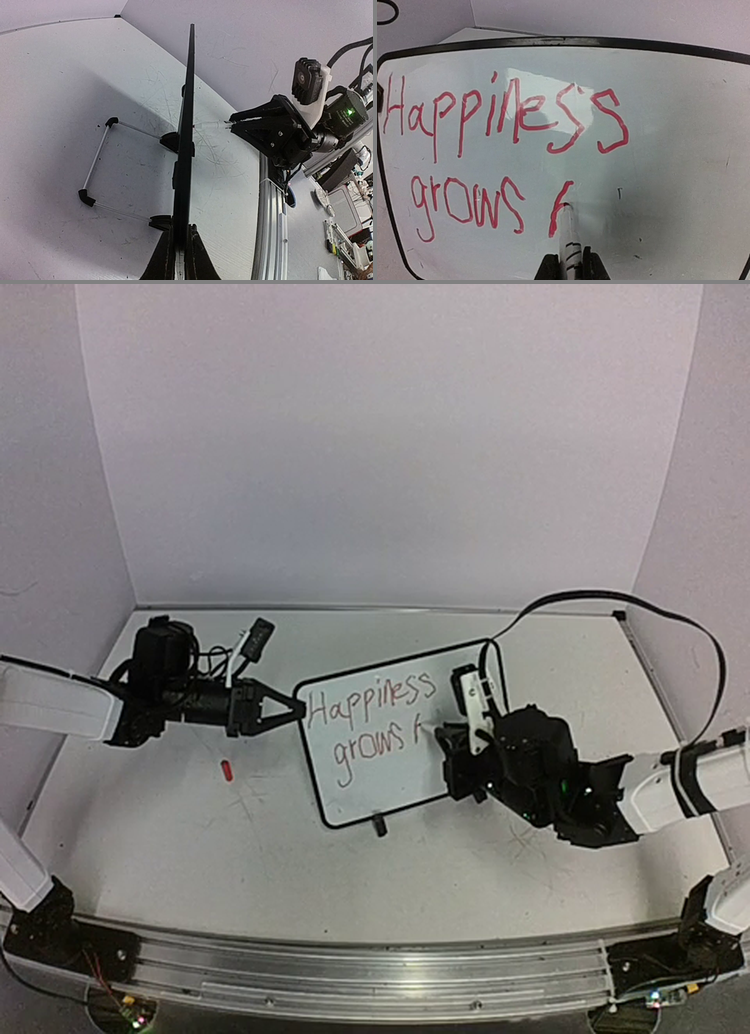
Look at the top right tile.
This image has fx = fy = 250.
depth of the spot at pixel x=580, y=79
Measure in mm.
roughly 129 millimeters
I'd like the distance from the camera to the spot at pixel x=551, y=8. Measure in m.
roughly 0.59 meters
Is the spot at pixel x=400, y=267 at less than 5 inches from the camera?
no
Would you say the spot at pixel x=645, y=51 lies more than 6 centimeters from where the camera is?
yes
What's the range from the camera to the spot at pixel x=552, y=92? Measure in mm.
roughly 133 millimeters
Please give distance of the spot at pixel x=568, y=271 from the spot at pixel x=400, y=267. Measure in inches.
roughly 10 inches
